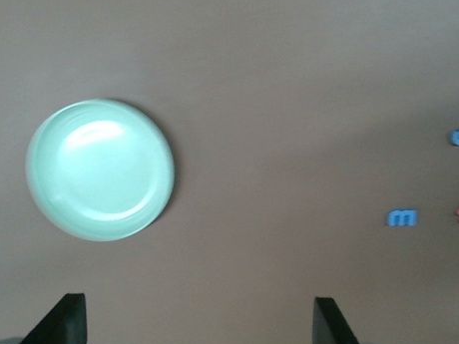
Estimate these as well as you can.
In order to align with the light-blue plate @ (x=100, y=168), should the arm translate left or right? Should be left.
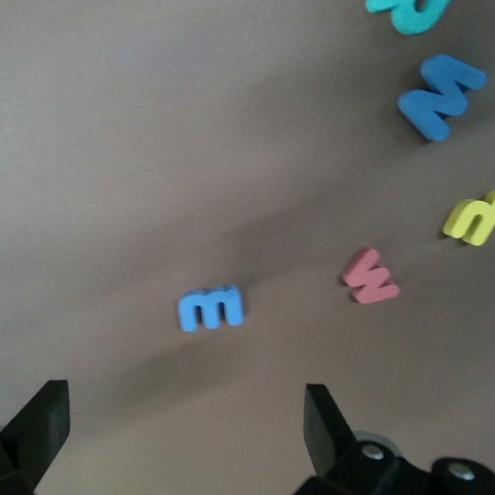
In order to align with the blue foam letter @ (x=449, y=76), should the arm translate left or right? Should be right.
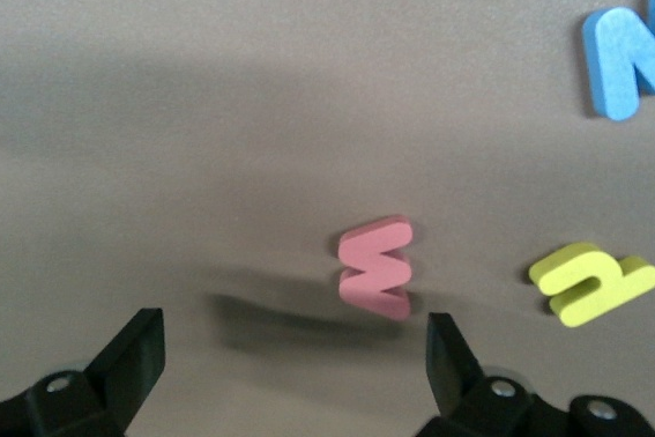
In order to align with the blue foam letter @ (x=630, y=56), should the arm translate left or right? Should be right.
